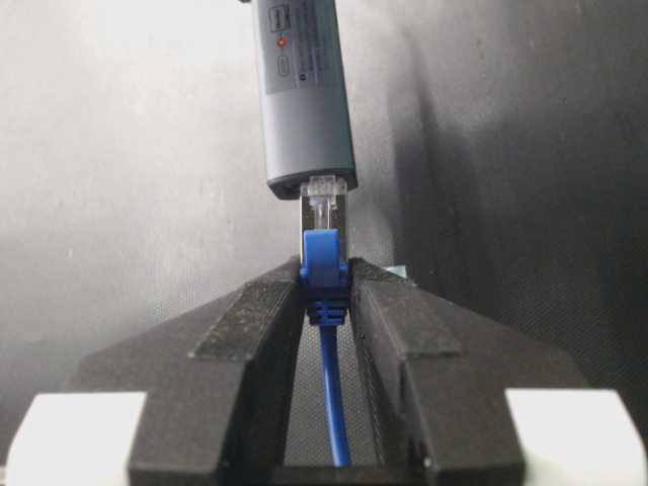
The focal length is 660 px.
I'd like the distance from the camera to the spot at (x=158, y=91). about 26 centimeters
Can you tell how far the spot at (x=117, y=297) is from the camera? about 23 centimeters
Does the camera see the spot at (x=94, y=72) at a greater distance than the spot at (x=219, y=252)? yes
